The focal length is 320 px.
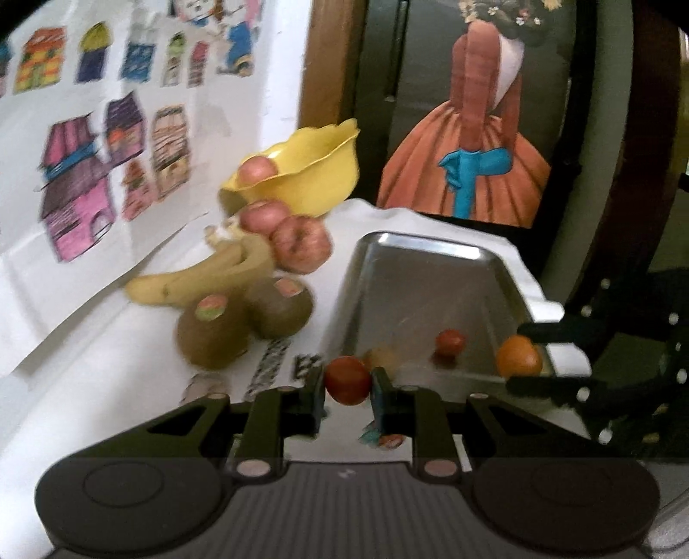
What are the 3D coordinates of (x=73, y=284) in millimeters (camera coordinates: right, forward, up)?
(-213, 181, 11)

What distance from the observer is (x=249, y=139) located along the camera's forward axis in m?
0.489

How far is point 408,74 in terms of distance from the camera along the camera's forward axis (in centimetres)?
65.1

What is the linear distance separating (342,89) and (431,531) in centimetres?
62.8

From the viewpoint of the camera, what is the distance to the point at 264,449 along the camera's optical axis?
0.068m

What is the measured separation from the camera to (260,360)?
0.775ft

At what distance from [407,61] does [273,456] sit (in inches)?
34.04

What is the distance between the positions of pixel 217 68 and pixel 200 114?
0.074 metres

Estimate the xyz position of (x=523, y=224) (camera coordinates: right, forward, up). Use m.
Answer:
(0.612, 0.963, 0.257)

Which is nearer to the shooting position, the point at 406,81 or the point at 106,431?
the point at 106,431

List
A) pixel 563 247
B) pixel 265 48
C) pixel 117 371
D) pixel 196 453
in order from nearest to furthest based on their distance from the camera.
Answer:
1. pixel 196 453
2. pixel 117 371
3. pixel 265 48
4. pixel 563 247

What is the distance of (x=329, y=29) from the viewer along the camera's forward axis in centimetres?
42.6

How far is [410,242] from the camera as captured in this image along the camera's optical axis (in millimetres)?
444

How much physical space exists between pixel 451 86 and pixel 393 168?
291 millimetres

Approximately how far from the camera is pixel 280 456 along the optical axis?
67mm

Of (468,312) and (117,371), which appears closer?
(117,371)

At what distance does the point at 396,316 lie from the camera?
30.5 cm

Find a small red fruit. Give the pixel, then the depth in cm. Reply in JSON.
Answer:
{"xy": [348, 379], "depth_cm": 15.0}
